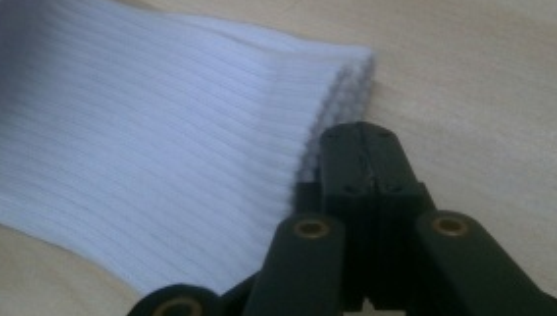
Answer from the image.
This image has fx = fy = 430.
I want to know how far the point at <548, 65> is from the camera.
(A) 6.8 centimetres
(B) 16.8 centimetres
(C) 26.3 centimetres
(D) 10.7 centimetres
(D)
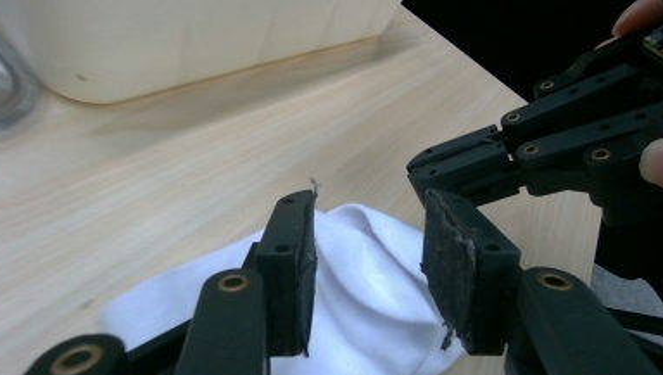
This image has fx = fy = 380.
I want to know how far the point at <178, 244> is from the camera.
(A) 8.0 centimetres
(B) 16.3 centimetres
(B)
